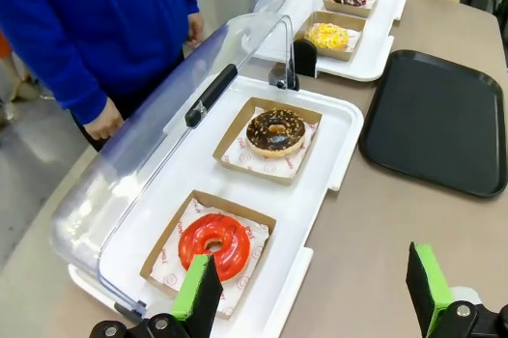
Where should a robot be, right or left of the black tray @ column 435, row 120, to push it away from the side edge of the picture it's nearest? Answer: right
Would the red-glazed donut @ column 213, row 228 have a bigger row number than the brown donut @ column 276, row 132 in an image array where row 0 is the top? Answer: yes
